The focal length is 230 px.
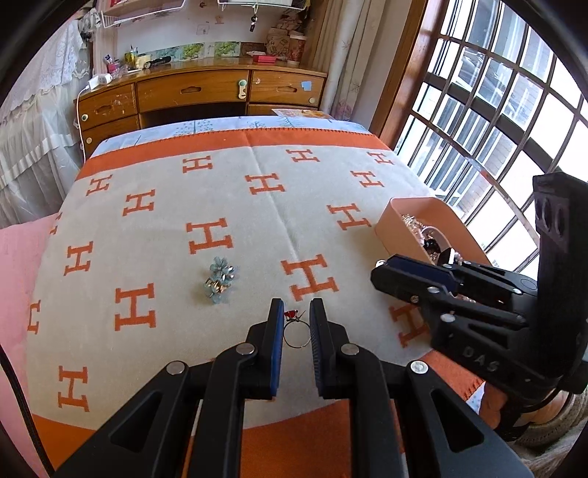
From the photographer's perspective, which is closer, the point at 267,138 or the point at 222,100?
the point at 267,138

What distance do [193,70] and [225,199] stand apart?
2.643 ft

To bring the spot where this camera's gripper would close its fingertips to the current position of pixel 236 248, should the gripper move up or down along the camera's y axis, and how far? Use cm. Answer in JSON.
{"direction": "up", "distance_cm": 3.6}

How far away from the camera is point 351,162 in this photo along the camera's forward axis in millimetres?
373

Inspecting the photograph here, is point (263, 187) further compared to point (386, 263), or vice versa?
point (263, 187)

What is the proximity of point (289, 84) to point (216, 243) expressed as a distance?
35.60 inches

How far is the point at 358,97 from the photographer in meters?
0.839

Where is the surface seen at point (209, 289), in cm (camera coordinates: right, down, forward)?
(-7.2, 3.5, 18.4)

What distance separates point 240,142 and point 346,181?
0.639 feet

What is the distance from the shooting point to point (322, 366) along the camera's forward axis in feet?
0.240

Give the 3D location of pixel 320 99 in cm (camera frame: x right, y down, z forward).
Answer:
(12.7, -69.2, 87.7)

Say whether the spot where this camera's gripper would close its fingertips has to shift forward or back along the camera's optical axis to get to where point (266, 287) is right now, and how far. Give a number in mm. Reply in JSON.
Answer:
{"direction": "forward", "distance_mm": 73}

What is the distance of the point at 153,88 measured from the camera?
61.6 centimetres

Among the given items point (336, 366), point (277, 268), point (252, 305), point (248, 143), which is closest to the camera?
point (336, 366)

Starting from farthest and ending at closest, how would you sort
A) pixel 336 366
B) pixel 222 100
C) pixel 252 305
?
pixel 222 100 → pixel 252 305 → pixel 336 366

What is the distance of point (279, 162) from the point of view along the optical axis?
33.3cm

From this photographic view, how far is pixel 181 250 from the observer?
0.695 ft

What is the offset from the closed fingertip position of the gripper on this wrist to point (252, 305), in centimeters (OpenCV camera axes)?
(-3.5, 1.4, 6.0)

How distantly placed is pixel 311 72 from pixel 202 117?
0.517 metres

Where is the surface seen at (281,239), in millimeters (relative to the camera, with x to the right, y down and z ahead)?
(-12, -10, 240)

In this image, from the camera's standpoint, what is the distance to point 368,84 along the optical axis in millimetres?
754

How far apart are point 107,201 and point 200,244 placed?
0.574 feet

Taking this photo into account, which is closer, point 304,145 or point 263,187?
point 263,187

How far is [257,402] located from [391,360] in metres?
0.123

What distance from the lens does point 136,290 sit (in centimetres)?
17.5

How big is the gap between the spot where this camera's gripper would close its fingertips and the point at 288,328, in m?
0.062

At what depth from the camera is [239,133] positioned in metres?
0.378
